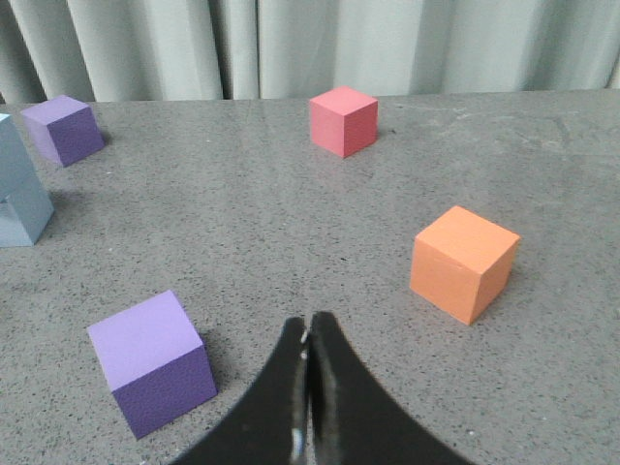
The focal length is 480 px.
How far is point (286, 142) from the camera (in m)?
0.630
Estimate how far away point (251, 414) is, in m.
0.074
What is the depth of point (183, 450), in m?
0.321
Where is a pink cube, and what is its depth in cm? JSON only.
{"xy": [343, 113], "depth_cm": 56.5}
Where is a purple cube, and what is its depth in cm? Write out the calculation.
Pixel: (61, 125)
Opposite edges: (51, 100), (77, 160)
Apparent span = sqrt((77 - 51)^2 + (160 - 100)^2) = 65 px
Real span: about 8.0 cm
Distance = focal length * real span / apparent span = 480 * 8.0 / 65 = 59.1 cm
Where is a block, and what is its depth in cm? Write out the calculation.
Pixel: (463, 254)
Opposite edges: (438, 306), (481, 218)
Apparent span = sqrt((481 - 438)^2 + (306 - 218)^2) = 98 px
Real span: about 8.3 cm
Distance = focal length * real span / apparent span = 480 * 8.3 / 98 = 40.7 cm
